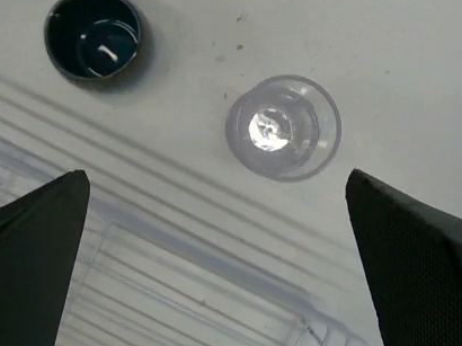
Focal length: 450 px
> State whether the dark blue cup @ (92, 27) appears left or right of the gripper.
Left.
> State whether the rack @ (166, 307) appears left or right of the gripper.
Left.
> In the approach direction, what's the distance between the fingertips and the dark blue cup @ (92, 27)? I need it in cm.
23.1 cm.
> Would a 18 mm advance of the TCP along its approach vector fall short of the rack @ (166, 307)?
Yes.
